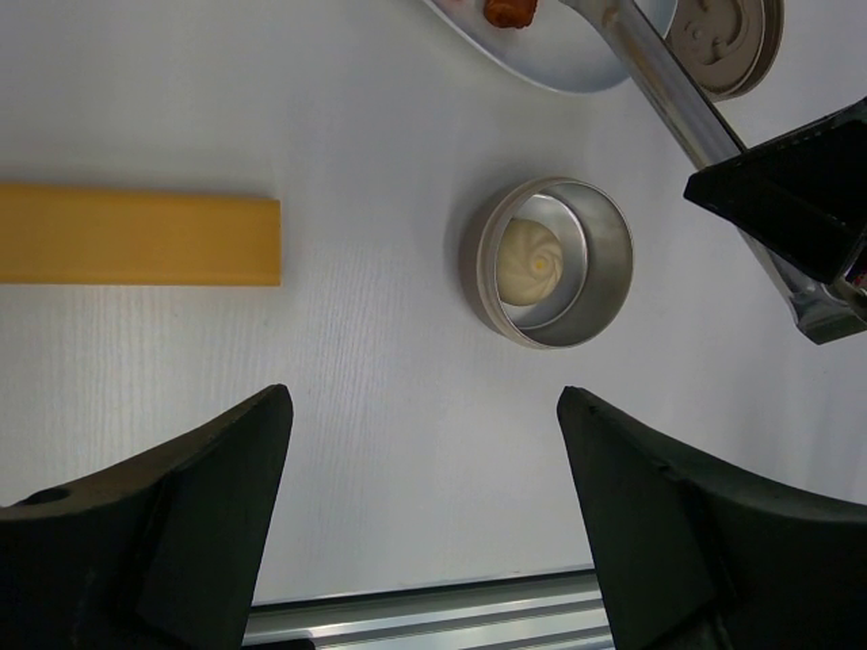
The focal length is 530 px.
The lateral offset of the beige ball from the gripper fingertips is 6.4 cm right.
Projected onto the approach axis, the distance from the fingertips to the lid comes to 36.3 cm.
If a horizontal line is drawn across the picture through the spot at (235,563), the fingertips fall above it.
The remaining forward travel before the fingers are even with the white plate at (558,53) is 29.7 cm.
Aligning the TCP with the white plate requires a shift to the right.
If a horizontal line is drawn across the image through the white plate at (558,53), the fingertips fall below it.
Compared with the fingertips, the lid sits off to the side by 22.9 cm right.
